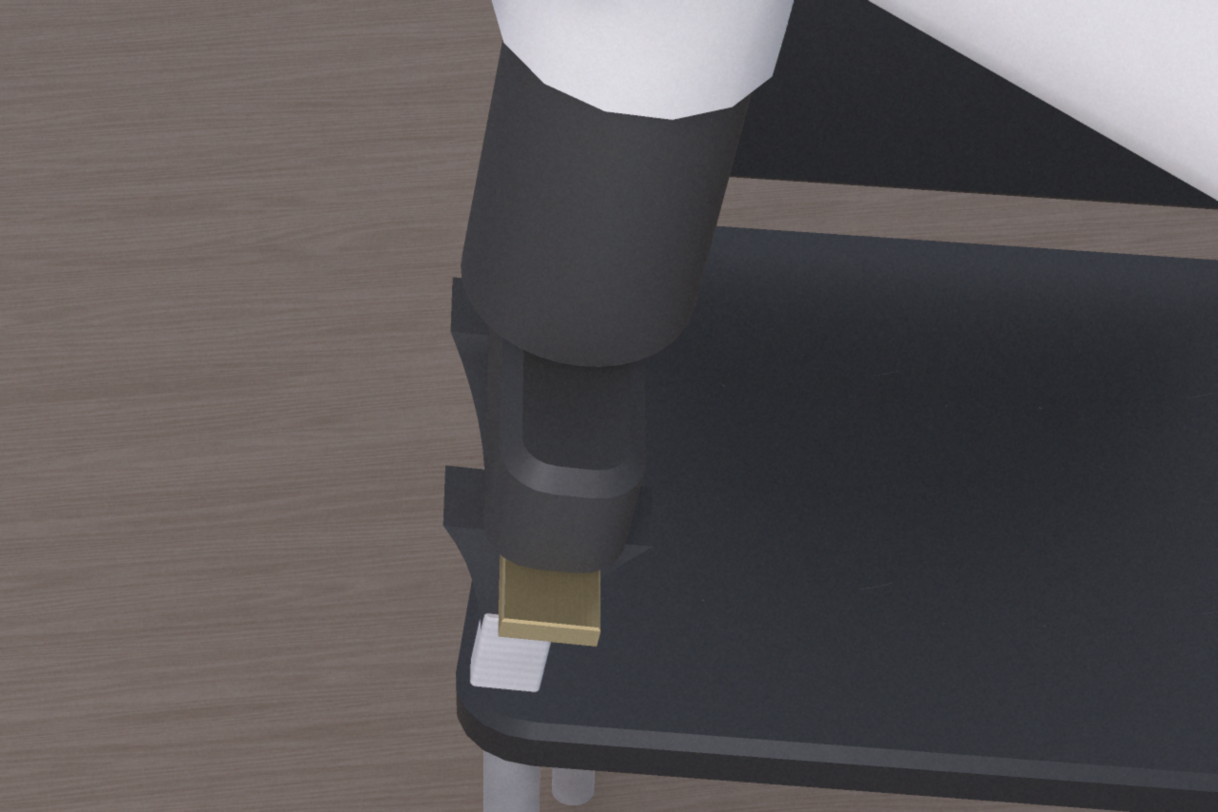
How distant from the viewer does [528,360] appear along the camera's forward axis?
2.222ft

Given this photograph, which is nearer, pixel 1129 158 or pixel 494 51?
pixel 1129 158

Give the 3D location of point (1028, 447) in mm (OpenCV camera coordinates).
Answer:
(222, 22, 1771)

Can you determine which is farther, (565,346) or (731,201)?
(731,201)

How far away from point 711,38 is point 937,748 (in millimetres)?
1027

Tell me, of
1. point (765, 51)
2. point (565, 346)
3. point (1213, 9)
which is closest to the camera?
point (1213, 9)

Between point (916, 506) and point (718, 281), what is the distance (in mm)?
212

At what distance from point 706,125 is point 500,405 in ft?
0.261

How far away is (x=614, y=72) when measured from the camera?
0.611 meters

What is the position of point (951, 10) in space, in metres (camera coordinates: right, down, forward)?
(0.052, -0.060, 0.508)

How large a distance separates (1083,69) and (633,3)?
134 millimetres

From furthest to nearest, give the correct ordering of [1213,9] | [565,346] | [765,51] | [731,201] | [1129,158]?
[731,201] > [1129,158] > [565,346] > [765,51] > [1213,9]

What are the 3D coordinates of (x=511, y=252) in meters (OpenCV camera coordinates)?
(-0.019, -0.030, 0.660)

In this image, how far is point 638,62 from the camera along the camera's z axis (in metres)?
0.609

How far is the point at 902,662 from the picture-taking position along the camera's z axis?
1.643 metres

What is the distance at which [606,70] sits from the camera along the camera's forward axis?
612 mm

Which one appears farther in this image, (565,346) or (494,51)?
(494,51)

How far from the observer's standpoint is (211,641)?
230.5 centimetres

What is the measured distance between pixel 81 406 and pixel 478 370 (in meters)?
1.792

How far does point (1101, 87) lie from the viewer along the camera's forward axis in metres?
0.482

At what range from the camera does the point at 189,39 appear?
9.432ft

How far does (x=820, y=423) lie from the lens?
1.782 m

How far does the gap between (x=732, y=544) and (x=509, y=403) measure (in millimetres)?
1041
